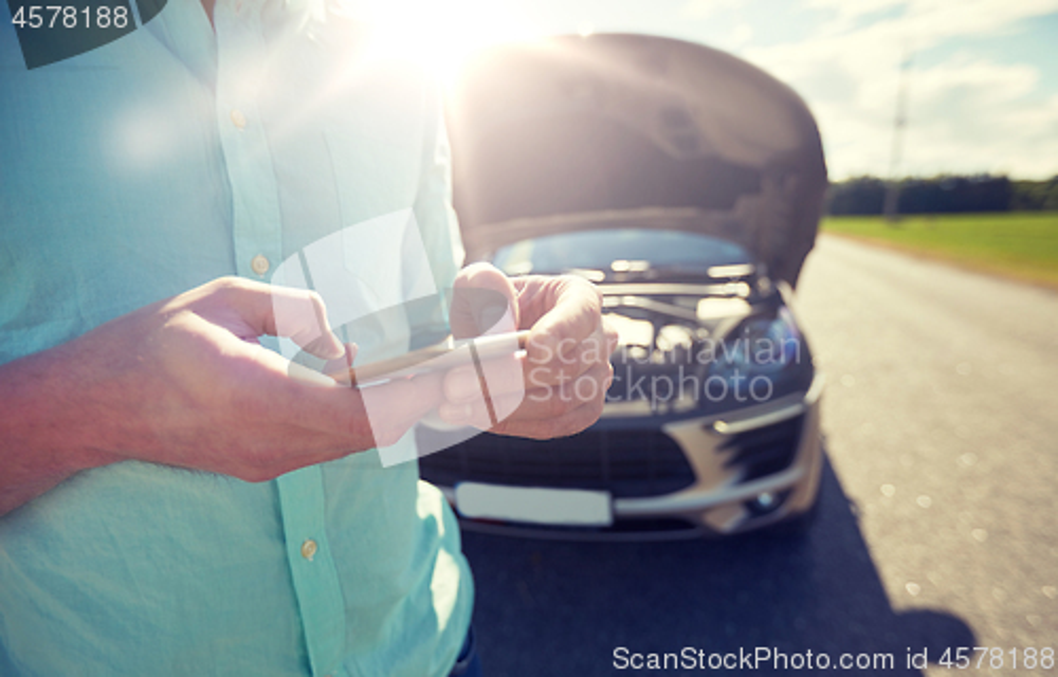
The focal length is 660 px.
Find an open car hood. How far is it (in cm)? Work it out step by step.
Pixel: (633, 144)
Opposite edges: (451, 123), (824, 170)
Size in the image = sqrt((824 - 451)^2 + (170 - 123)^2) = 376 px
Physical size: about 179.3 cm
Distance = focal length * physical size / size in the image = 660 * 179.3 / 376 = 314.7 cm
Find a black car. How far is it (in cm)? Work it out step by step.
Pixel: (667, 280)
Opposite edges: (621, 34), (676, 534)
Size in the image = sqrt((676 - 621)^2 + (534 - 34)^2) = 503 px
Physical size: about 212.5 cm
Distance = focal length * physical size / size in the image = 660 * 212.5 / 503 = 278.8 cm
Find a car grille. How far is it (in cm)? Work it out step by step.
Pixel: (568, 462)
Opposite edges: (420, 462), (688, 464)
Size in the image = sqrt((688 - 420)^2 + (464 - 462)^2) = 268 px
Physical size: about 95.6 cm
Distance = focal length * physical size / size in the image = 660 * 95.6 / 268 = 235.4 cm
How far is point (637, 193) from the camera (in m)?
3.614
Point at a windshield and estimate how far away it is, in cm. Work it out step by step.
Pixel: (618, 252)
Opposite edges: (496, 254), (743, 250)
Size in the image = sqrt((743 - 496)^2 + (254 - 250)^2) = 247 px
Physical size: about 119.6 cm
Distance = focal length * physical size / size in the image = 660 * 119.6 / 247 = 319.6 cm
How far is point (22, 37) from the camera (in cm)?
92.4
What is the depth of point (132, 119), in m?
0.961
